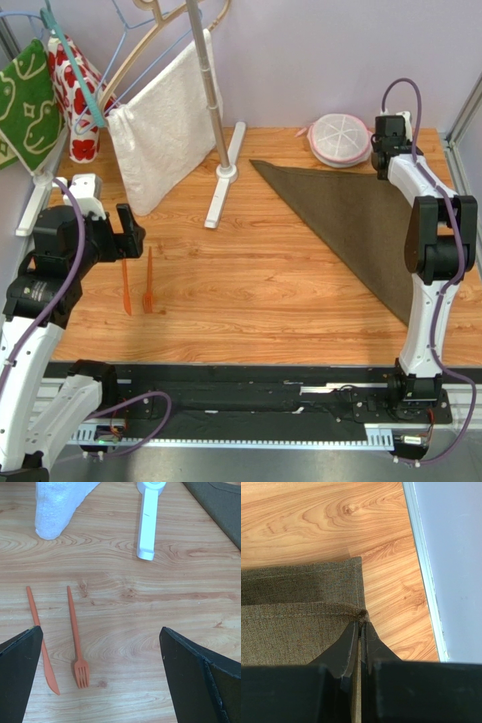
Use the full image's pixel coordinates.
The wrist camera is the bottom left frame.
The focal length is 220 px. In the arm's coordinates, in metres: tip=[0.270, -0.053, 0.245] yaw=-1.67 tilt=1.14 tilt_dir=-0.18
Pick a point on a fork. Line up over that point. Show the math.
Fork: at (74, 632)
Where the gripper would land: (76, 649)
Offset right in the image ≈ -0.005 m
Offset up in the image ≈ 0.027 m
Image right, in the arm's axes = (cos(yaw), sin(yaw)) = (cos(-1.67), sin(-1.67)) = (-0.099, -0.995)
Image up, in the arm's axes = (-sin(yaw), cos(yaw)) = (0.995, -0.099)
Move = offset right · image right + offset up · image up = -0.005 · (-0.099, -0.995) + 0.027 · (0.995, -0.099) = (0.027, 0.002) m
New position = tip + move = (0.270, -0.053) + (0.027, 0.002) = (0.297, -0.051) m
Length of the move = √(0.027² + 0.002²) = 0.027 m
Lined up before moving (within 0.02 m)? 0.027 ≥ 0.02, so no
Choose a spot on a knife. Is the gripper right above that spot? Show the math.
Knife: at (47, 668)
Where the gripper would land: (76, 649)
Offset right in the image ≈ -0.045 m
Offset up in the image ≈ -0.033 m
Image right, in the arm's axes = (cos(yaw), sin(yaw)) = (cos(-1.67), sin(-1.67)) = (-0.099, -0.995)
Image up, in the arm's axes = (-sin(yaw), cos(yaw)) = (0.995, -0.099)
Move = offset right · image right + offset up · image up = -0.045 · (-0.099, -0.995) + (-0.033) · (0.995, -0.099) = (-0.028, 0.048) m
New position = tip + move = (0.270, -0.053) + (-0.028, 0.048) = (0.242, -0.005) m
Length of the move = √((-0.028)² + 0.048²) = 0.056 m
Lined up (within 0.02 m)? 0.056 ≥ 0.02, so no
